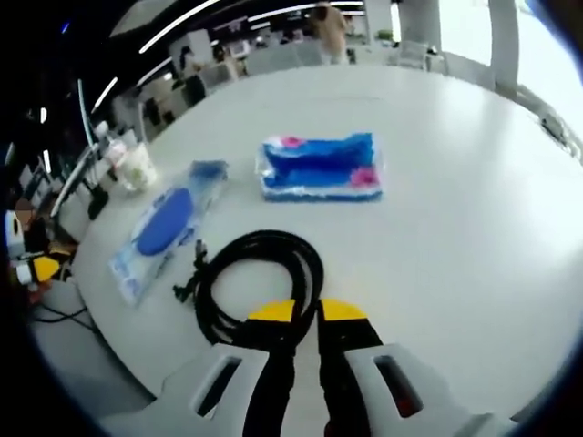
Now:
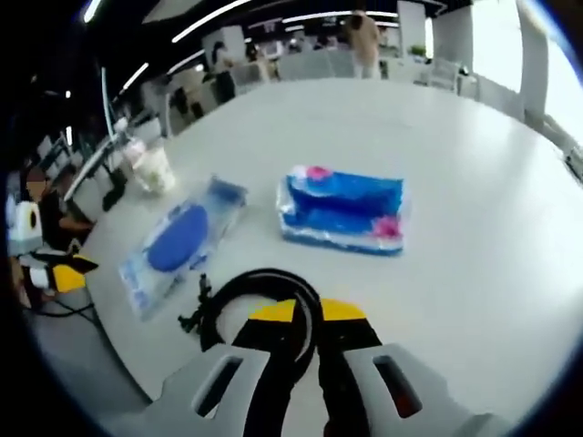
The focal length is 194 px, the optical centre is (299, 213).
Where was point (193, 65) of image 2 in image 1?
[161, 74]
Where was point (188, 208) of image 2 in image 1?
[172, 193]
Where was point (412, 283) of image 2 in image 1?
[397, 222]
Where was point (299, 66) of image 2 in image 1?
[266, 61]
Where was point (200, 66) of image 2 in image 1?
[169, 75]
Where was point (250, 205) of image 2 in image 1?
[231, 178]
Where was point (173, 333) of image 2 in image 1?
[168, 313]
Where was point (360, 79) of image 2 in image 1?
[328, 66]
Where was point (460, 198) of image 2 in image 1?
[432, 150]
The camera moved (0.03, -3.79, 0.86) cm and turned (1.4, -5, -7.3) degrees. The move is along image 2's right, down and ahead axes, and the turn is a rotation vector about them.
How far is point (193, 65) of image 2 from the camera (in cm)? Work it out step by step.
Same point in image 1: (161, 74)
Lens distortion: too large to triangulate
Depth by eye ≈ 266.1 cm
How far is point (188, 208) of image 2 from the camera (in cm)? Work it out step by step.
Same point in image 1: (172, 193)
Lens distortion: too large to triangulate
Depth by eye ≈ 24.6 cm
